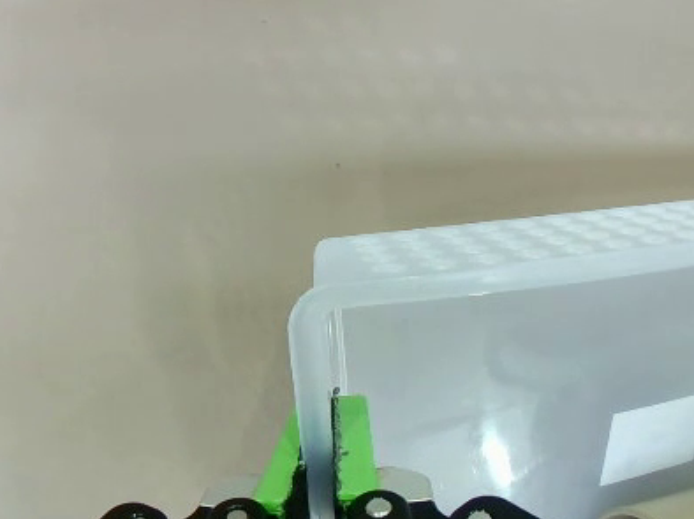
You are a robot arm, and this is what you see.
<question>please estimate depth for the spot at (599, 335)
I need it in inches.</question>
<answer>I'd estimate 8.8 in.</answer>
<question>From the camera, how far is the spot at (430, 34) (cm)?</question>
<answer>It's about 19.6 cm away.</answer>
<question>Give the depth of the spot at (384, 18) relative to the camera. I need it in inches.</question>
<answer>Looks like 7.6 in.</answer>
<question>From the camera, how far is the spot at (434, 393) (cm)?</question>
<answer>Its depth is about 22.6 cm.</answer>
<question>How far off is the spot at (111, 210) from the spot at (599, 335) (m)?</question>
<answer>Somewhere around 0.181 m.</answer>
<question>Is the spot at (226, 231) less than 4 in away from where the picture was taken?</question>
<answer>no</answer>
